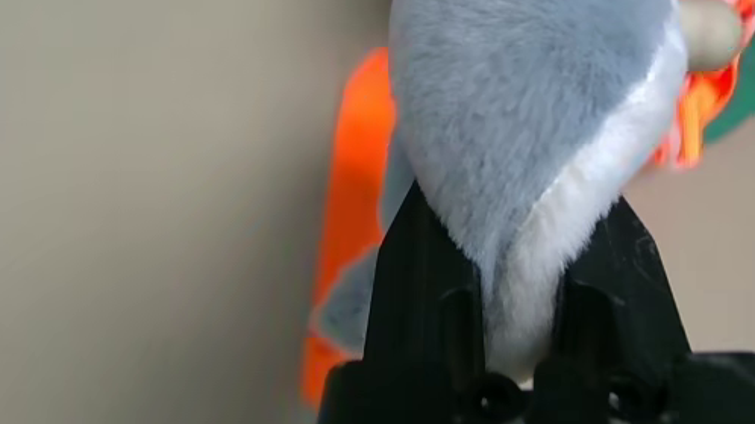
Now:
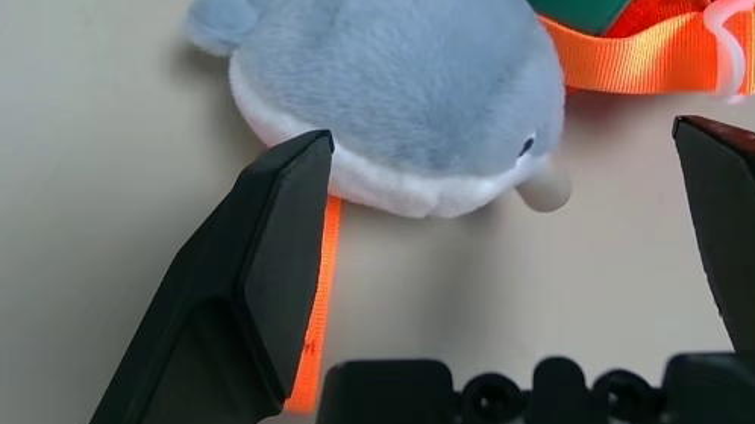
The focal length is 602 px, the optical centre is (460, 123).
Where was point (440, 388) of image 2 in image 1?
on the gripper
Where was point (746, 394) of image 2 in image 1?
on the gripper
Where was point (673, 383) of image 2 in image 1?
on the gripper
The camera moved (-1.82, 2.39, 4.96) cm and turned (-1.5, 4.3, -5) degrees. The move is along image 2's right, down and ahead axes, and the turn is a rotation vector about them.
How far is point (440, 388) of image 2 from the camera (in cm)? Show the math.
Match in image 1: it moves with the camera, so can't triangulate
Depth by eye ≈ 6.6 cm
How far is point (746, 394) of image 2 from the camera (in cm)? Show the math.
Match in image 1: it moves with the camera, so can't triangulate
Depth by eye ≈ 6.5 cm
